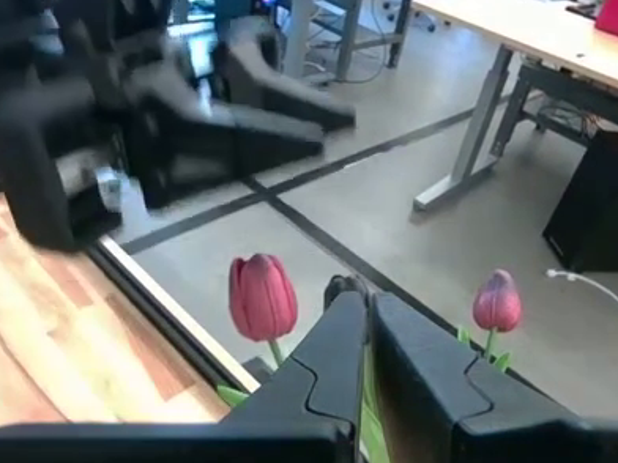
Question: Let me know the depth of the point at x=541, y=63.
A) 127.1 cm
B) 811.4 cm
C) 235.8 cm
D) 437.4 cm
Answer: C)

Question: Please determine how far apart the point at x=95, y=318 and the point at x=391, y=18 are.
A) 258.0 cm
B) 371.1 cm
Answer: B)

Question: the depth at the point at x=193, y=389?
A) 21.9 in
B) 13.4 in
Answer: A)

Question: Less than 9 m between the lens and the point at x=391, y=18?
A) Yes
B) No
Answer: A)

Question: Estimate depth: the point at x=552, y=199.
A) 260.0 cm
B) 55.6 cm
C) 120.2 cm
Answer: A)

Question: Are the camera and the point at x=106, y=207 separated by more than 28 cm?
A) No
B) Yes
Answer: A)

